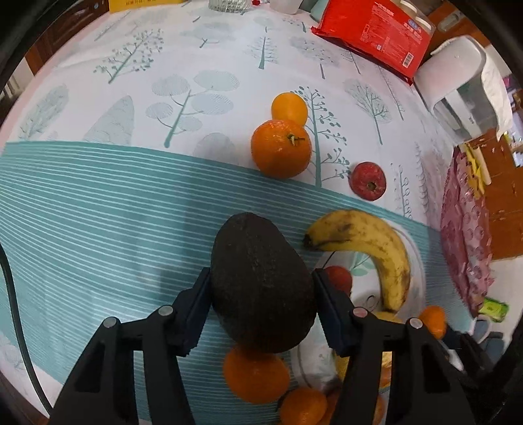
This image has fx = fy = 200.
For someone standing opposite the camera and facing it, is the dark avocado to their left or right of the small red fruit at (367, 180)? right
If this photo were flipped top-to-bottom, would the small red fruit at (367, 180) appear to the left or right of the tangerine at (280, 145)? right
